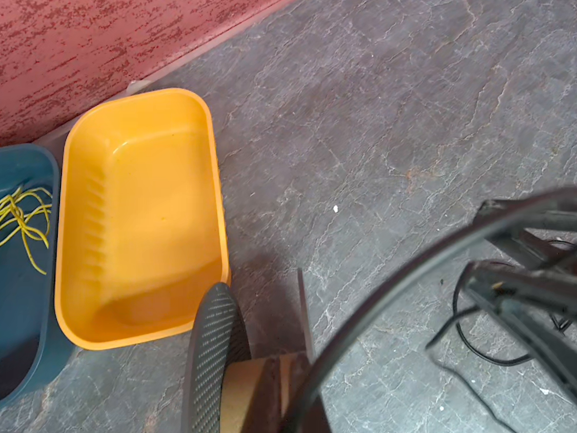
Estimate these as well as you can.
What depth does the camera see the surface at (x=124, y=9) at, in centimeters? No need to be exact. About 40cm
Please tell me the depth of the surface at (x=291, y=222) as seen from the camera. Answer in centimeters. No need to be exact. About 41cm
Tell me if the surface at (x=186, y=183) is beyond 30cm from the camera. Yes
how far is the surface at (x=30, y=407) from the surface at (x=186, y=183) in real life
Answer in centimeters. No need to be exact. About 26cm
